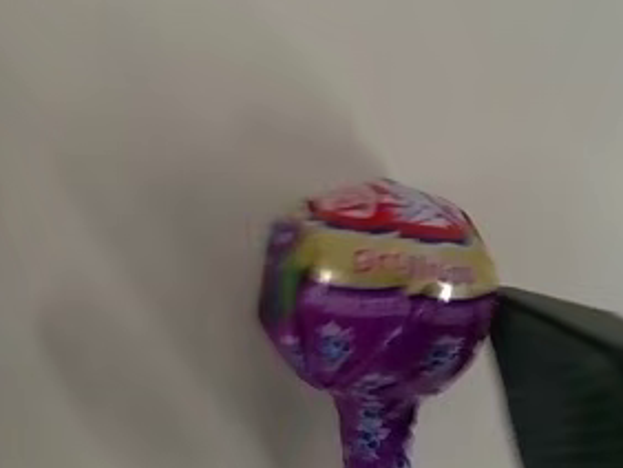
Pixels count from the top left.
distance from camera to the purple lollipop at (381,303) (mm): 97
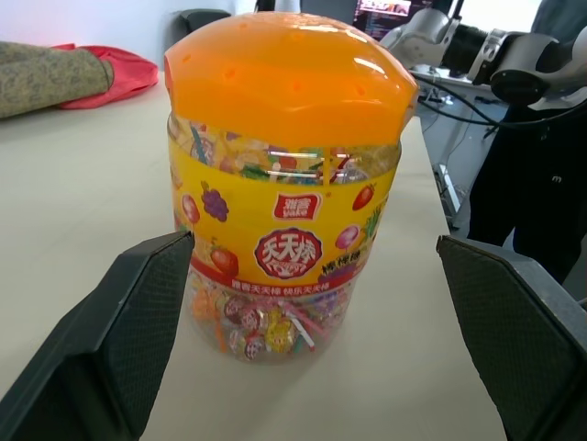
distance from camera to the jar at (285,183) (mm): 148
